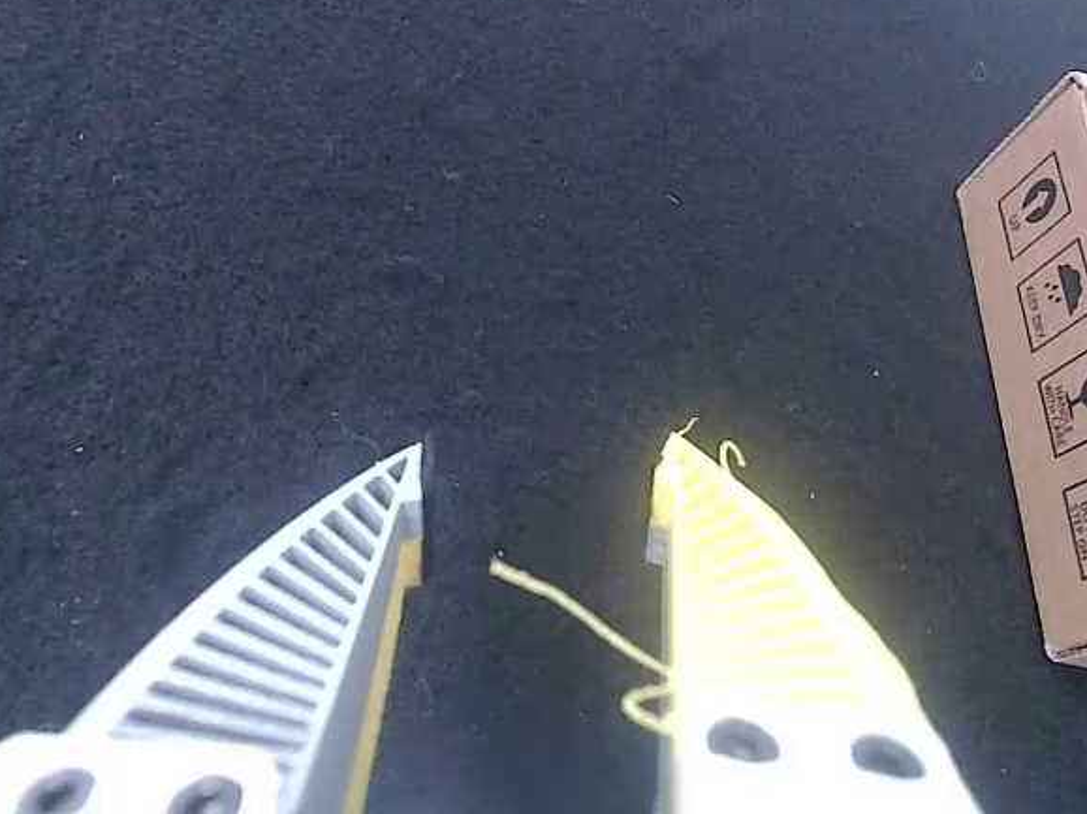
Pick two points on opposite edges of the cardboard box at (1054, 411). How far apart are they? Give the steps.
Physical size ≈ 15.7 cm
Opposite edges: (1054, 89), (1054, 658)
Size in the image = 658 - 89 = 569 px
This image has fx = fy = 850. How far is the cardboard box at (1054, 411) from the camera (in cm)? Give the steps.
Depth = focal length · physical size / size in the image = 850 · 15.7 / 569 = 23.5 cm
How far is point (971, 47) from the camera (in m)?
0.330
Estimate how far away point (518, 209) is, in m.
0.242
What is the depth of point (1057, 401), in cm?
22.5
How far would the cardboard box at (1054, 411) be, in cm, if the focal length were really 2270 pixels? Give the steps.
Depth = focal length · physical size / size in the image = 2270 · 15.7 / 569 = 62.6 cm
